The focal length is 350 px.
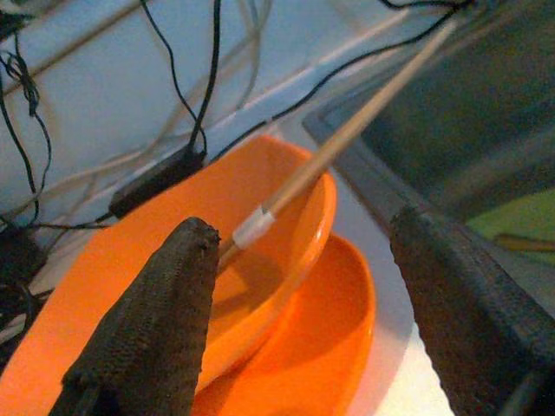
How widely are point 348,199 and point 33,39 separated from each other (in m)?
0.398

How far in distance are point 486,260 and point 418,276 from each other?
0.019 metres

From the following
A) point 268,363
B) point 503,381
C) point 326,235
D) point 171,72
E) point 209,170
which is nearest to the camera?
point 503,381

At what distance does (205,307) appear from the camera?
89 millimetres

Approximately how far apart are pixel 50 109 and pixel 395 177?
1.407 feet

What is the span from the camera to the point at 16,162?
0.460 meters

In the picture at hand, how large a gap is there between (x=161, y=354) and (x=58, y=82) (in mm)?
472

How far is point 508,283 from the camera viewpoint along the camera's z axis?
0.063 meters

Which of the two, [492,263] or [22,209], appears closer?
[492,263]

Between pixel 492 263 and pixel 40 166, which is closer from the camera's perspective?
pixel 492 263

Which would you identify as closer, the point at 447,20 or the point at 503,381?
the point at 503,381

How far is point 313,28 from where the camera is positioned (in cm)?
44.0

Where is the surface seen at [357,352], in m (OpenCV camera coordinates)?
(0.032, 0.059, 0.144)

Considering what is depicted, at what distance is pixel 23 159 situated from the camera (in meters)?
0.460

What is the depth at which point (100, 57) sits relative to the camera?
0.412m

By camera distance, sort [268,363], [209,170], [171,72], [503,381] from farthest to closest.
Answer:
[171,72], [209,170], [268,363], [503,381]

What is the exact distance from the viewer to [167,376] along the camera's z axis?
0.067 meters

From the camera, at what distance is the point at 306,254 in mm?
128

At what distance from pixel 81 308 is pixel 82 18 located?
0.333 meters

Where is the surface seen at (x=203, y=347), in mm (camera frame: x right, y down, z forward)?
(-19, 34, 86)

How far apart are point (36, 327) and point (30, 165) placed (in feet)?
1.149

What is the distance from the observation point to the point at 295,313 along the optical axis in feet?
0.614

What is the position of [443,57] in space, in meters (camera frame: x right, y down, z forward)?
(0.185, -0.175, 0.389)
